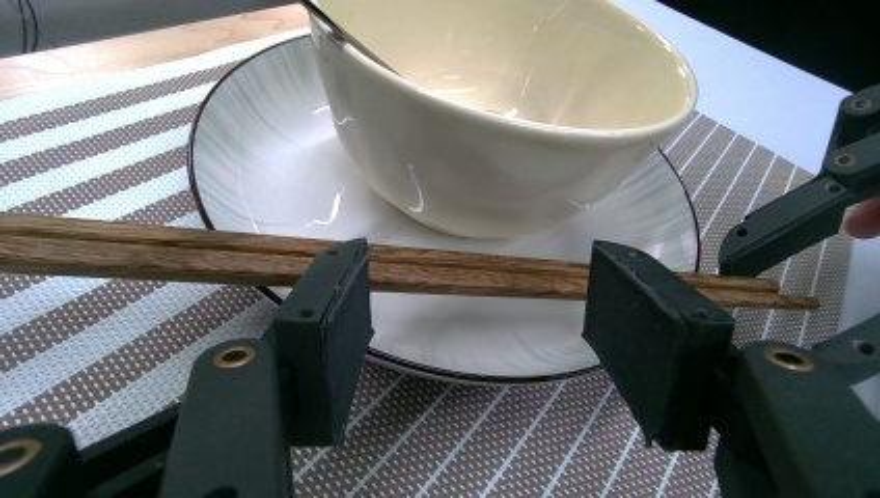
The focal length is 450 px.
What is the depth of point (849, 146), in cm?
14.3
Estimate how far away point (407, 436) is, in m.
0.124
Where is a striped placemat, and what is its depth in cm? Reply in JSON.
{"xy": [104, 339], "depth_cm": 12.4}
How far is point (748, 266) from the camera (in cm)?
14.4
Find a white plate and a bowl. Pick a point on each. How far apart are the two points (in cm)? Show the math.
White plate: pixel (272, 177), depth ≈ 16.2 cm
Bowl: pixel (536, 92), depth ≈ 19.3 cm
Difference across the image ≈ 11.0 cm
Depth difference = 19.3 − 16.2 = 3.1 cm
Straight-line distance = √(difference across the image² + depth difference²) = √(11.0² + 3.1²) = 11.4 cm
